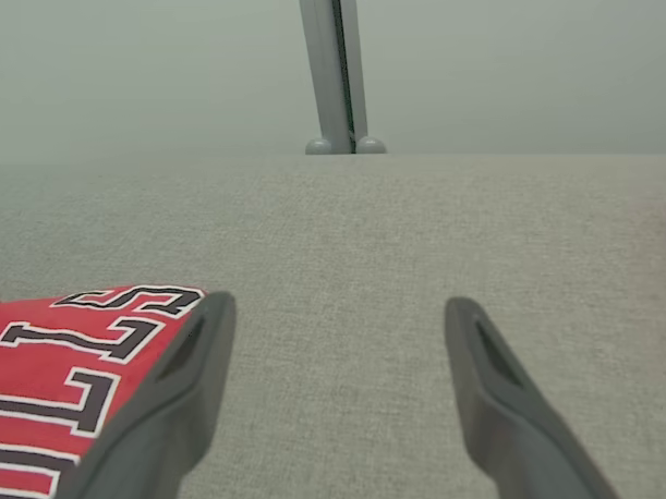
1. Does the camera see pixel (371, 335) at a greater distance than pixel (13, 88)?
No.
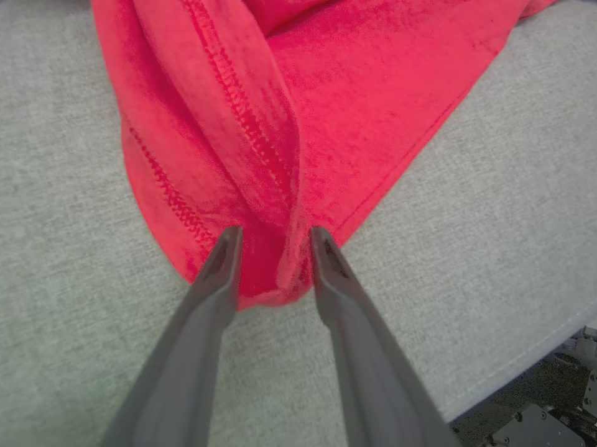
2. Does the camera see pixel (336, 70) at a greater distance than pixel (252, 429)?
Yes.
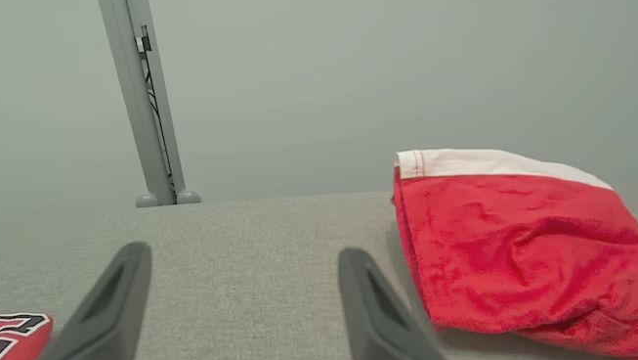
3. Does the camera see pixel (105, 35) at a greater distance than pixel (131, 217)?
Yes.
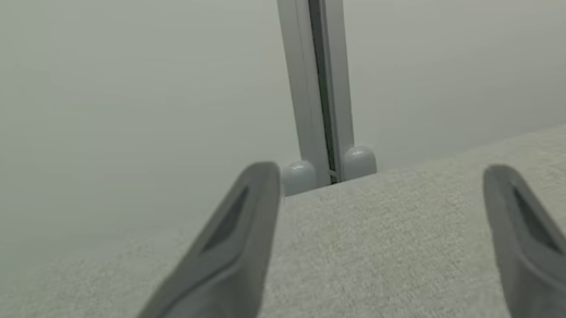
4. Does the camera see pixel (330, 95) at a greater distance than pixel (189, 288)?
Yes.
